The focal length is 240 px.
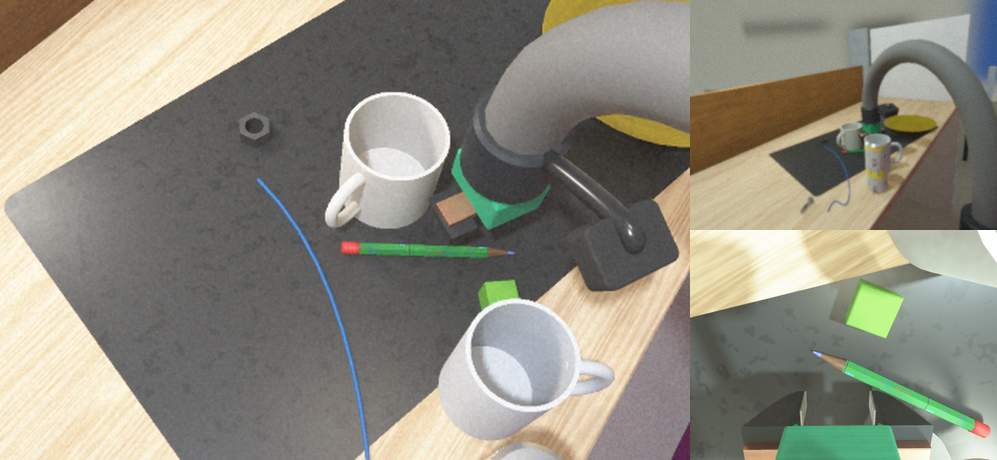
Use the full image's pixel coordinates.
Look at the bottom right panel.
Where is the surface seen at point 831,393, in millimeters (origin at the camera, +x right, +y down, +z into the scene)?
(-9, 36, 179)

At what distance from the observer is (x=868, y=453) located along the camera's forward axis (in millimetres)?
87

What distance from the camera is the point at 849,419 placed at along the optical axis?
0.187 meters

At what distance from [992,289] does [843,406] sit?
128 millimetres

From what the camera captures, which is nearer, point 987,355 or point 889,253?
point 889,253

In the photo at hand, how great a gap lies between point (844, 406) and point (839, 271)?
0.099 m

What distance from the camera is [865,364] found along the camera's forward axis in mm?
170

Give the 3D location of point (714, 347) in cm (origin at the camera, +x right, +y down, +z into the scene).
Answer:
(-8.9, 0.2, 16.8)

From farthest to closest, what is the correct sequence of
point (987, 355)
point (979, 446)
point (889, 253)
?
point (979, 446), point (987, 355), point (889, 253)

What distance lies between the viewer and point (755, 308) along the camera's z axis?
0.157 meters

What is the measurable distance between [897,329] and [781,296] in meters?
0.079

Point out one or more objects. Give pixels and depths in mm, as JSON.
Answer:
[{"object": "pencil", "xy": [906, 395], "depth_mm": 168}, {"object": "block", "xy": [873, 308], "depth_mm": 132}]

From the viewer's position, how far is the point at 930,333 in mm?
161

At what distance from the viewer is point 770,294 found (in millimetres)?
154

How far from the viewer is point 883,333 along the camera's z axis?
0.136 metres

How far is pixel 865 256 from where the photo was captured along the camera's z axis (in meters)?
0.145

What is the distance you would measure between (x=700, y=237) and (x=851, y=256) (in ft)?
0.295

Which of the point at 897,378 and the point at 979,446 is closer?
the point at 897,378
